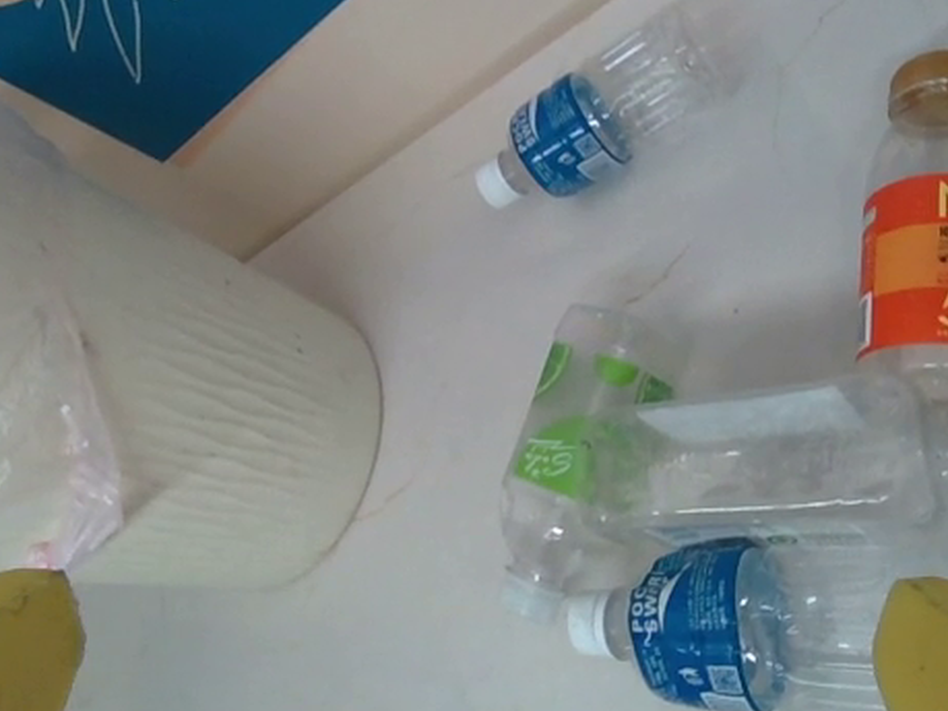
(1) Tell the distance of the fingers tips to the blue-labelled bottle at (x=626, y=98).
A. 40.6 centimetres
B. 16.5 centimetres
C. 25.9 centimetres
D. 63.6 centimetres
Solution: A
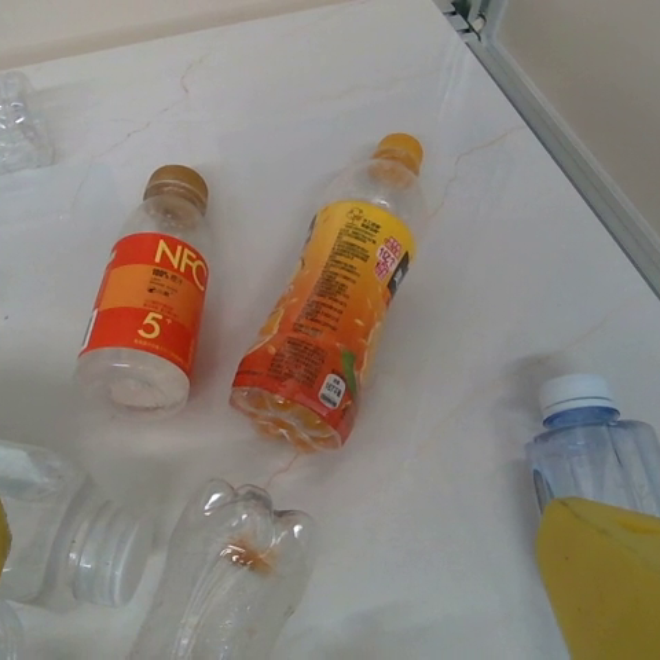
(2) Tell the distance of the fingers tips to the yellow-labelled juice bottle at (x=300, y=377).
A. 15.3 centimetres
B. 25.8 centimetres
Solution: A
